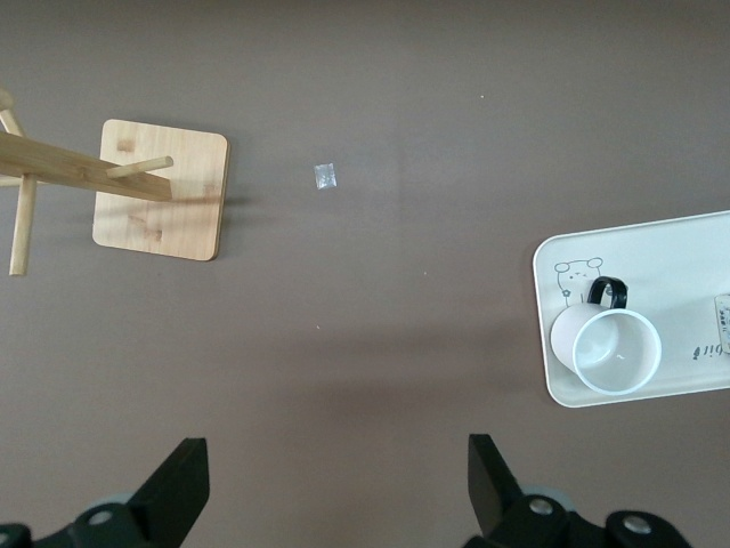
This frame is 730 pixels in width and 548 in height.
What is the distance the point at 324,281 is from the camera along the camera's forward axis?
0.563 meters

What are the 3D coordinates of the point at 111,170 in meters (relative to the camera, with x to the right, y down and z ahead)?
(-0.249, -0.105, 0.424)

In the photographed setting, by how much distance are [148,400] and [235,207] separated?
0.919ft

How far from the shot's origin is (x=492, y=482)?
0.388 feet

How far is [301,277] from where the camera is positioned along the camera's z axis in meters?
0.564

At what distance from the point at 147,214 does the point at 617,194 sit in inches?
23.19

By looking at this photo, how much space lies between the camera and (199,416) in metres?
0.580

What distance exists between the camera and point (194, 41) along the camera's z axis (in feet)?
1.801

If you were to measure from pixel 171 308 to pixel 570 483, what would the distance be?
0.565m

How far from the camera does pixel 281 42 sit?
0.545m

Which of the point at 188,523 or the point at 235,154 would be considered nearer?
the point at 188,523

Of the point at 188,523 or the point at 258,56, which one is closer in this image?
the point at 188,523

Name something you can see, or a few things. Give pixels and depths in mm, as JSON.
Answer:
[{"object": "tray", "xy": [673, 244], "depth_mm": 542}, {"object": "cup", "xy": [610, 348], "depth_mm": 555}, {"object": "small scrap", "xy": [325, 176], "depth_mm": 554}]

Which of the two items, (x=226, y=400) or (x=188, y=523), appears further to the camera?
(x=226, y=400)

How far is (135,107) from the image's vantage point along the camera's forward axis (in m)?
0.557

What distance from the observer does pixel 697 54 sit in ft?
1.732

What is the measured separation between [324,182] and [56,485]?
1.785 feet

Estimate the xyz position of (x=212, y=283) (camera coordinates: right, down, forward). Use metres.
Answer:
(-0.201, 0.006, 0.568)
